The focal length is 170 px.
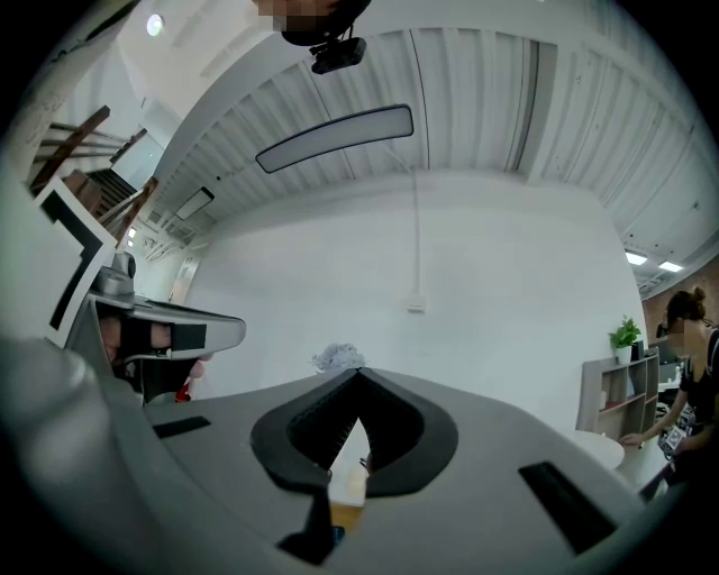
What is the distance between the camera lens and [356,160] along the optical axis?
1373mm

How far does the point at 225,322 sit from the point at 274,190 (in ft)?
7.410

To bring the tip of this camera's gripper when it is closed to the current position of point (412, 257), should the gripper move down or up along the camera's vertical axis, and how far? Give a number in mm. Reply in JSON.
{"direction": "up", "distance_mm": 225}

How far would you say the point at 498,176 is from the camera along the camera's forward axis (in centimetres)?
109.1

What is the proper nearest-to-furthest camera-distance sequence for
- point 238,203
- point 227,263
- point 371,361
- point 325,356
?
point 325,356
point 371,361
point 227,263
point 238,203

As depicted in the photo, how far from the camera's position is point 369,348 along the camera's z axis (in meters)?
0.890

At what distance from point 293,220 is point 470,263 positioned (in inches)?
61.44

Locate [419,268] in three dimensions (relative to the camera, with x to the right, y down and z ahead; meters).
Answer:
(0.358, -0.098, 0.987)

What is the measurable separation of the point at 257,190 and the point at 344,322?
2024 mm

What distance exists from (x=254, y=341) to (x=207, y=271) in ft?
5.108

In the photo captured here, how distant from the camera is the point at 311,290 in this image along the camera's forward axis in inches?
45.60

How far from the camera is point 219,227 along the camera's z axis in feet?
7.382

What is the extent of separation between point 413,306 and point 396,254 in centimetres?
36.5

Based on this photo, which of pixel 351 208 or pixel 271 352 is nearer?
pixel 271 352

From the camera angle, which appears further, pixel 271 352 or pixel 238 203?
pixel 238 203

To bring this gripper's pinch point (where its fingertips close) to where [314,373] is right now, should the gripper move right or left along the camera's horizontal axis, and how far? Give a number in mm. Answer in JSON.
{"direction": "left", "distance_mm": 264}

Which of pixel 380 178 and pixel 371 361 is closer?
pixel 371 361

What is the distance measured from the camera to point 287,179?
163.1cm

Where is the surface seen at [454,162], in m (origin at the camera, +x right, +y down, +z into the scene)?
(0.844, -1.101, 1.210)

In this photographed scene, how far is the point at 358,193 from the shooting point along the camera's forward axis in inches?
56.92

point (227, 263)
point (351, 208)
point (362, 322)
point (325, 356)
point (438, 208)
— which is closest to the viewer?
point (325, 356)

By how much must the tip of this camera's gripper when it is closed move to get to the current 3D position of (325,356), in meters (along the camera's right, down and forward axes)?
(-0.078, 0.121, 0.286)

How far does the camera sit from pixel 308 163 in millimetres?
1441

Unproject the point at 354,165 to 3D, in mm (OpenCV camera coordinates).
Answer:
(-53, -1145, 1431)

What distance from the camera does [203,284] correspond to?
5.666ft

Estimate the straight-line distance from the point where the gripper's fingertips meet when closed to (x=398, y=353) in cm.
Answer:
81.5

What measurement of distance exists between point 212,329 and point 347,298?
957 mm
